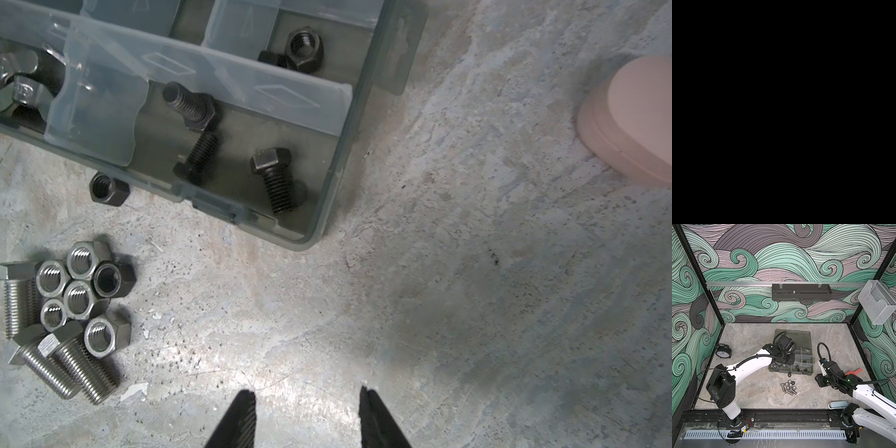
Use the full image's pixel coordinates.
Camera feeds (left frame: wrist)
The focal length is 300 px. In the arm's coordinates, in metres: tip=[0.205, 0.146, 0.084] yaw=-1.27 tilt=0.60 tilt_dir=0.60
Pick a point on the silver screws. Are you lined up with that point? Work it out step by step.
Silver screws: at (49, 369)
Going straight down, the gripper lands at: (326, 343)
Error right in the picture ≈ -0.176 m
Error up in the picture ≈ -0.020 m
Picture right, in the arm's axes = (cos(yaw), sin(yaw)) = (cos(-1.27), sin(-1.27)) = (0.296, -0.955)
Picture up, in the arm's axes = (-sin(yaw), cos(yaw)) = (0.955, 0.296)
Move = error right * picture right + error up * picture up = -0.176 * (0.296, -0.955) + (-0.020) * (0.955, 0.296) = (-0.071, 0.162) m
Goal = tip + move = (0.205, 0.146) + (-0.071, 0.162) = (0.134, 0.308) m
Distance to move = sqrt((-0.071)^2 + 0.162^2) = 0.177 m
Lined up (within 0.02 m)? 0.177 >= 0.02, so no
